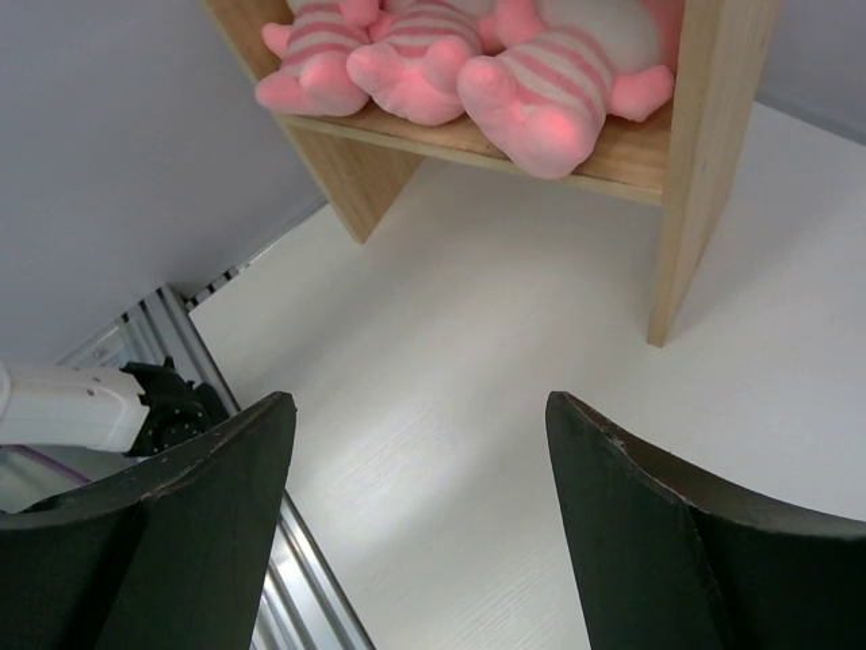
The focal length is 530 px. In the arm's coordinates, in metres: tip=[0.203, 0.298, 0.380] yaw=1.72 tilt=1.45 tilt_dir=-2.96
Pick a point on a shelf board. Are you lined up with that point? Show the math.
Shelf board: pixel (627, 168)
Spot straight below the gripper: (540, 577)
Offset right in the picture ≈ 0.105 m
Offset up in the picture ≈ 0.222 m
Picture right, in the arm's axes = (cos(yaw), sin(yaw)) = (cos(1.72), sin(1.72)) = (-0.149, 0.989)
Picture up, in the arm's axes = (-sin(yaw), cos(yaw)) = (-0.989, -0.149)
Move = offset right · picture right + offset up · picture up = 0.105 · (-0.149, 0.989) + 0.222 · (-0.989, -0.149) = (-0.235, 0.071) m
Target = tip + move = (0.203, 0.298) + (-0.235, 0.071) = (-0.032, 0.369) m
Distance to move = √((-0.235)² + 0.071²) = 0.245 m
Lined up (within 0.02 m)? 0.245 ≥ 0.02, so no
